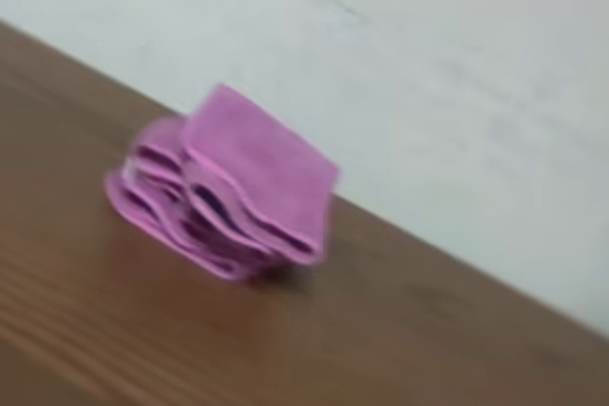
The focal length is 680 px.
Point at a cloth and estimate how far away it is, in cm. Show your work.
Position in the image: (224, 183)
Edge pixels: (145, 128), (323, 256)
Apparent span = sqrt((323 - 145)^2 + (256 - 128)^2) = 219 px
Physical span ≈ 13.7 cm
Distance from the camera = focal length * physical span / apparent span = 680 * 13.7 / 219 = 42.5 cm
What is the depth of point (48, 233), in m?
0.401
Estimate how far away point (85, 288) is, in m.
0.375
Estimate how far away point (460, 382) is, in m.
0.470
